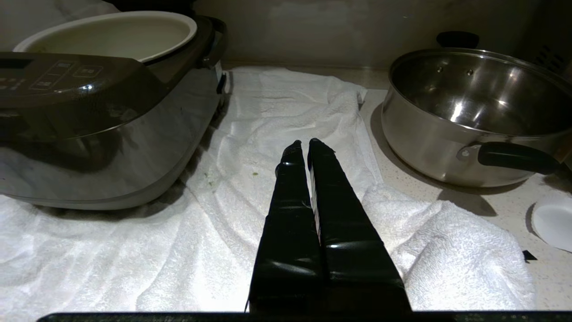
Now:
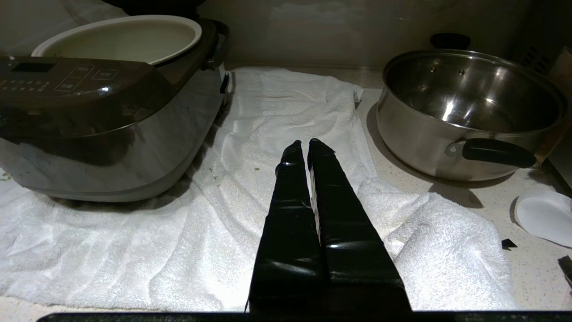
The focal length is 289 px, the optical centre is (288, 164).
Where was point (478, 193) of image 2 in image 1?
[490, 200]
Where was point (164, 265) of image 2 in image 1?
[153, 281]
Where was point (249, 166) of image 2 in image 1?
[246, 170]
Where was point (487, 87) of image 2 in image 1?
[499, 88]
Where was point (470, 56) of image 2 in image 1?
[480, 55]
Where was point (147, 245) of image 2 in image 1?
[136, 257]
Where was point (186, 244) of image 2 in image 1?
[177, 256]
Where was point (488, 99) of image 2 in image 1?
[500, 101]
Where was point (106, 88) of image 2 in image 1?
[88, 86]
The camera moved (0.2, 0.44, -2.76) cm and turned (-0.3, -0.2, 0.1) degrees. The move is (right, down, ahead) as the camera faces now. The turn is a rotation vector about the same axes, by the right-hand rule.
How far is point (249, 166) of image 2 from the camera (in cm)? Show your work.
In image 1: (246, 170)
Lens distortion: small
Without the rotation = (246, 170) rotated by (0.3, 0.2, -0.1) degrees = (247, 169)
Shift in y = 169 - 166 = 3 px, too small to triangulate
Depth by eye ~ 45.7 cm
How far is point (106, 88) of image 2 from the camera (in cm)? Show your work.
In image 1: (88, 86)
Lens distortion: small
Without the rotation = (88, 86) rotated by (0.3, 0.2, -0.1) degrees = (89, 85)
Shift in x = 89 - 106 = -17 px
Pixels from centre = 89 - 288 = -199 px
Depth = (focal length * move right - pixels from centre * move ahead) / shift = (289 * 0.2 - (-199) * (-2.76)) / (-17) = (57.8 - 549.24) / (-17) = -491.44 / (-17) = 28.9 cm
